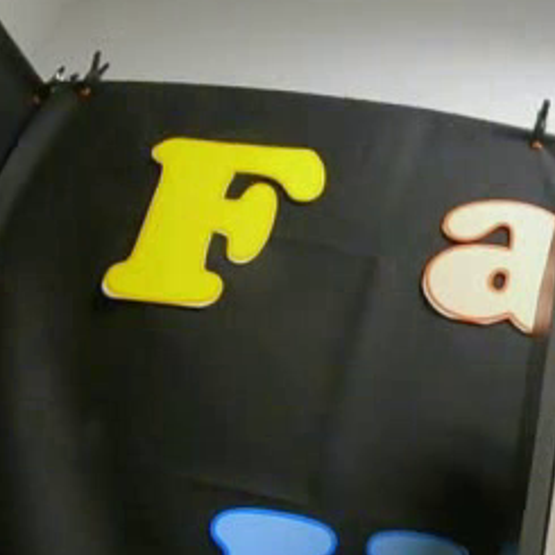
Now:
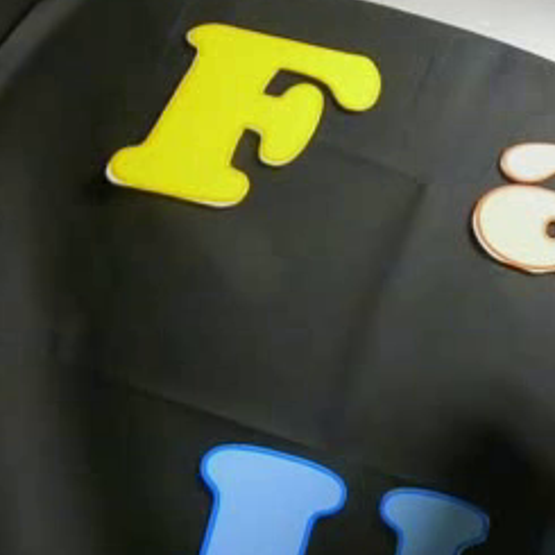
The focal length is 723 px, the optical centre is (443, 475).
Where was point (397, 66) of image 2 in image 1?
[340, 153]
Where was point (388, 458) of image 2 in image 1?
[371, 507]
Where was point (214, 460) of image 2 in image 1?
[221, 523]
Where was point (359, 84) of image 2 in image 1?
[306, 176]
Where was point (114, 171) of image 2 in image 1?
[108, 285]
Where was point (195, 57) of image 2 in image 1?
[162, 172]
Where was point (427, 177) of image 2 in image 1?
[377, 252]
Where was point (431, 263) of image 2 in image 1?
[389, 330]
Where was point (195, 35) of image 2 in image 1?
[159, 151]
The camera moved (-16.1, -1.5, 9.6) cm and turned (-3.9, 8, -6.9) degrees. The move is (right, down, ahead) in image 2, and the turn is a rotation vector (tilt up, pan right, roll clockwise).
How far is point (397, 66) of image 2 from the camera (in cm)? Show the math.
In image 1: (340, 153)
Lens distortion: too large to triangulate
Depth: about 83.8 cm
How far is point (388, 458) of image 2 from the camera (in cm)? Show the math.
In image 1: (371, 507)
Lens distortion: small
Corrected for the turn = (371, 507) rotated by (3.9, -8, 6.9) degrees = (267, 443)
Shift in x = 267 - 388 = -121 px
Pixels from centre = 267 - 443 = -176 px
Depth = (focal length * move right - pixels from centre * move ahead) / shift = (723 * (-16.1) - (-176) * 9.6) / (-121) = (-11640.3 - (-1689.6)) / (-121) = -9950.7 / (-121) = 82.2 cm
